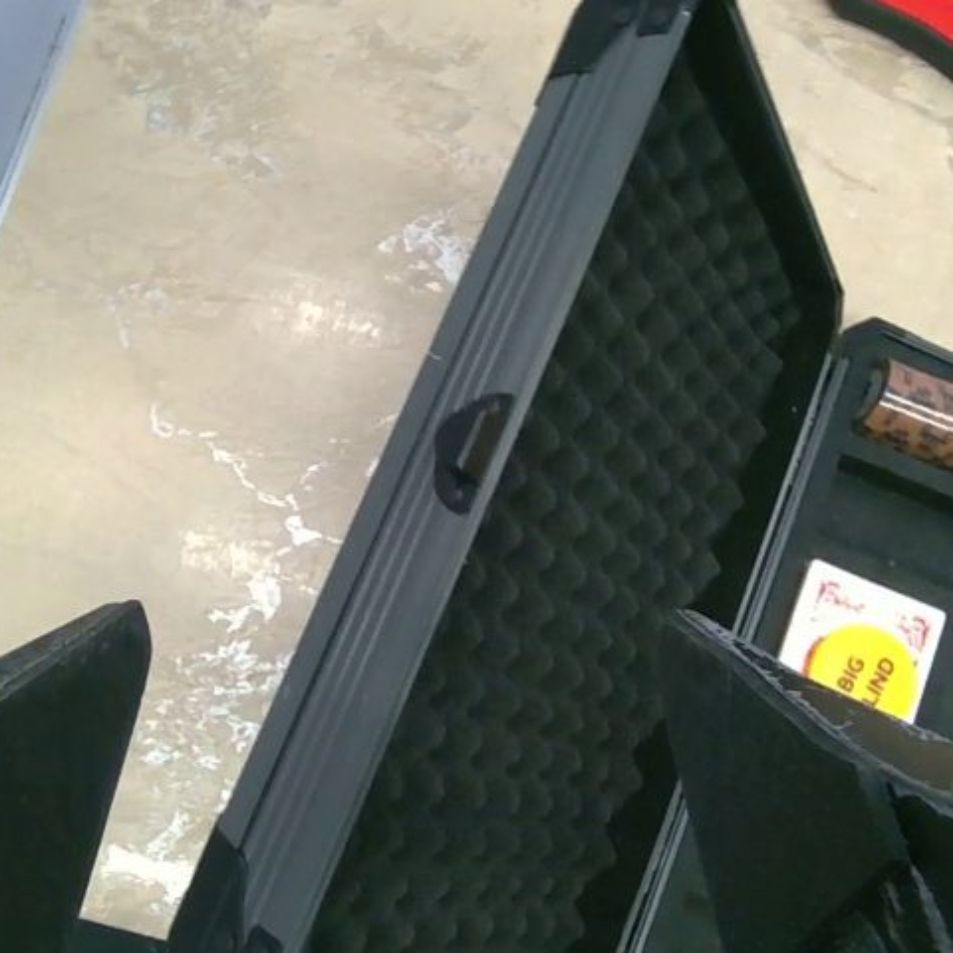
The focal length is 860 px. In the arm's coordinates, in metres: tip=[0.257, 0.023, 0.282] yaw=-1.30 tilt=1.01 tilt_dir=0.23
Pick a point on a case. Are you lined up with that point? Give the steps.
Case: pixel (622, 471)
Going straight down, the gripper lands at: (394, 623)
Gap right in the picture ≈ 0.081 m
Gap up in the picture ≈ 0.053 m
Picture right, in the arm's axes = (cos(yaw), sin(yaw)) = (cos(-1.30), sin(-1.30)) = (0.267, -0.964)
Picture up, in the arm's axes = (-sin(yaw), cos(yaw)) = (0.964, 0.267)
Move = gap right * picture right + gap up * picture up = 0.081 * (0.267, -0.964) + 0.053 * (0.964, 0.267) = (0.073, -0.064) m
Target = tip + move = (0.257, 0.023) + (0.073, -0.064) = (0.330, -0.041) m
Distance to move = sqrt(0.073^2 + (-0.064)^2) = 0.097 m
Lined up (within 0.02 m)? 0.097 >= 0.02, so no
